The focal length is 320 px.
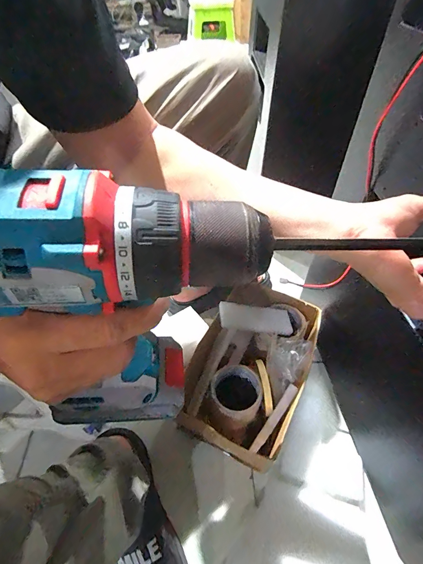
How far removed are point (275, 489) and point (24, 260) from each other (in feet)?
1.753

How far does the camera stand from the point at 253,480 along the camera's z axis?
1.765ft

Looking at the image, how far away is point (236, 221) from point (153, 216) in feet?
0.121

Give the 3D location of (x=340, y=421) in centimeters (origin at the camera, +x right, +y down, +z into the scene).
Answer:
(24.4, 26.4, 60.2)

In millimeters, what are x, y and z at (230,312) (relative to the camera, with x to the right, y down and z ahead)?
(36, 58, 605)

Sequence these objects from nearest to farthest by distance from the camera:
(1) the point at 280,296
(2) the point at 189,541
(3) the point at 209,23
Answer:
(2) the point at 189,541
(1) the point at 280,296
(3) the point at 209,23

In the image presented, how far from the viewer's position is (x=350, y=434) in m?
0.588

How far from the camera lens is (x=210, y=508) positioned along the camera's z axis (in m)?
0.517

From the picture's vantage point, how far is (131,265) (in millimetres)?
131

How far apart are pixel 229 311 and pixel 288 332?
12.3 centimetres

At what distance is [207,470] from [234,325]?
0.835 ft

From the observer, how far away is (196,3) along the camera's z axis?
211.9 cm

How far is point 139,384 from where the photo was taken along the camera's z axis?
0.842 feet

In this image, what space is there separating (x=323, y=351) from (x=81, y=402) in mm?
531

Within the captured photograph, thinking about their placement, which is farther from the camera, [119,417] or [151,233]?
[119,417]

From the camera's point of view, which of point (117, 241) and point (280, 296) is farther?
point (280, 296)

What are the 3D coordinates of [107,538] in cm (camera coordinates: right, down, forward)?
(-10.5, 26.0, 32.2)

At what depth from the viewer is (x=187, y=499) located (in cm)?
52.4

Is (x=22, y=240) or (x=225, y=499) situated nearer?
(x=22, y=240)

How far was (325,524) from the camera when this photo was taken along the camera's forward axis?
1.502 feet

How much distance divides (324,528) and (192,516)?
200mm

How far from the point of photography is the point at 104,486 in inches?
14.38

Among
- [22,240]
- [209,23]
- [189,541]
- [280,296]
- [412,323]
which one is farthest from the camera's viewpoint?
[209,23]
